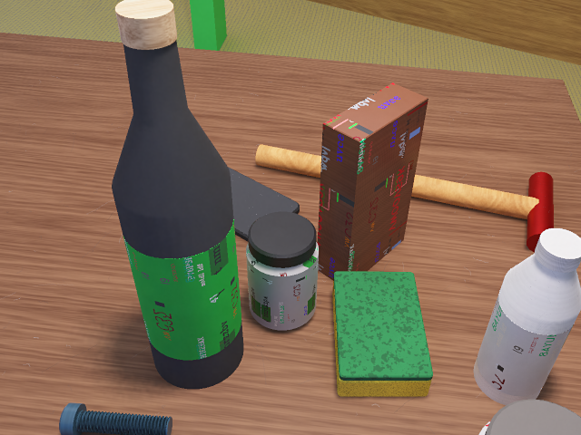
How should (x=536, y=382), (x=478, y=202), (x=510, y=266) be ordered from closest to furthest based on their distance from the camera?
1. (x=536, y=382)
2. (x=510, y=266)
3. (x=478, y=202)

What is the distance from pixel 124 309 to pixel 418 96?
1.064ft

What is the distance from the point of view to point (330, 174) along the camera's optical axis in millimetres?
506

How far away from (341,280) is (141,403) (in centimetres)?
19.7

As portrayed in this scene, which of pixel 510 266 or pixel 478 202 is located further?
pixel 478 202

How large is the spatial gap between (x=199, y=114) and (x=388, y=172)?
0.366 meters

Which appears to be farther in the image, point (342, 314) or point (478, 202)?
point (478, 202)

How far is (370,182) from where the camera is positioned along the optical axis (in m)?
0.508

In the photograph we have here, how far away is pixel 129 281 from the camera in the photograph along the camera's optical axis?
583 mm

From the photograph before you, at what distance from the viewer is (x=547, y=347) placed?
1.401 ft

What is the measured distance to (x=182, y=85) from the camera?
13.86 inches

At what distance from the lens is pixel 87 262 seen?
1.974ft

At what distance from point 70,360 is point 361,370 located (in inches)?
9.62

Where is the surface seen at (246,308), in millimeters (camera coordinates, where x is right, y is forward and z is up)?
(-40, 557, -84)

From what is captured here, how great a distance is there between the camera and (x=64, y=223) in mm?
645

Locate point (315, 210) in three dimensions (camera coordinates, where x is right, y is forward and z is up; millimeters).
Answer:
(28, 662, 8)

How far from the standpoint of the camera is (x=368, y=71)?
0.907 m
